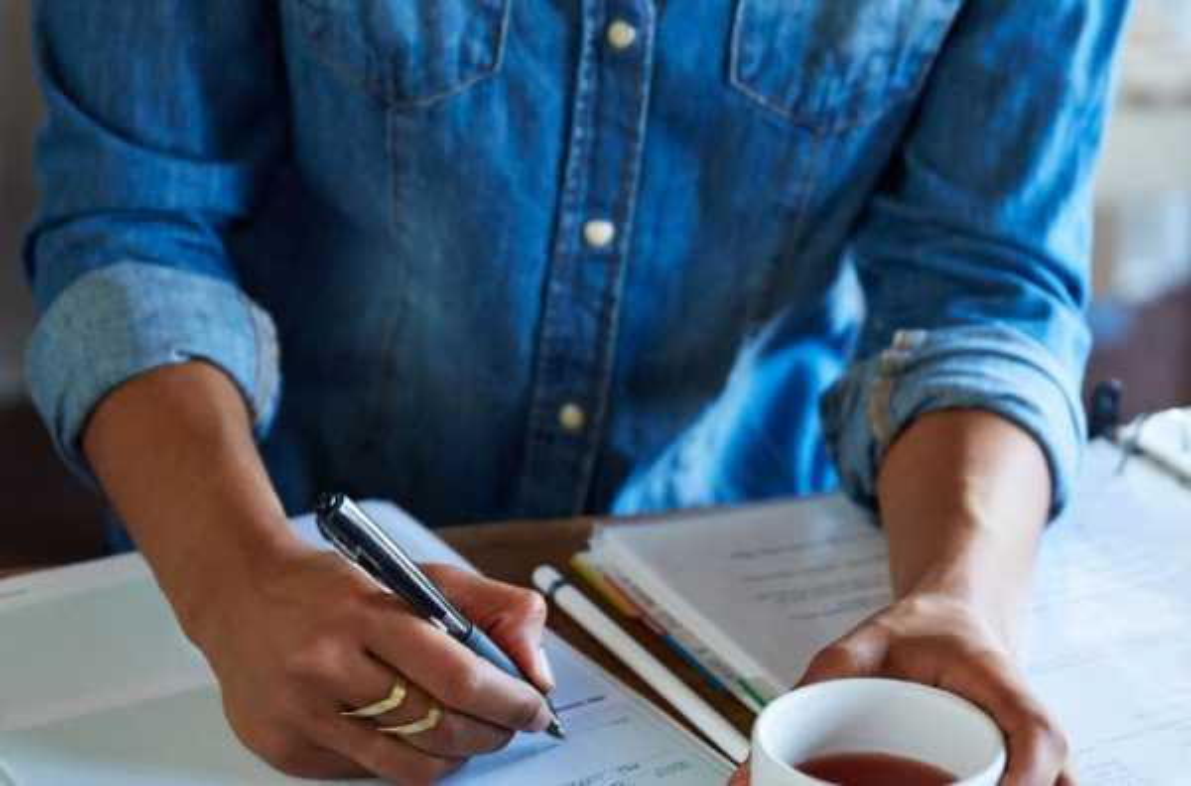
* **nearer of the pen at column 407, row 582 and the shirt cuff at column 953, row 386:** The pen.
* **nearer of pixel column 1015, row 491 and pixel column 332, row 409:** Pixel column 1015, row 491.
* **the rolled-up sleeve at column 143, row 340 depth from viewpoint:** 1.2 m.
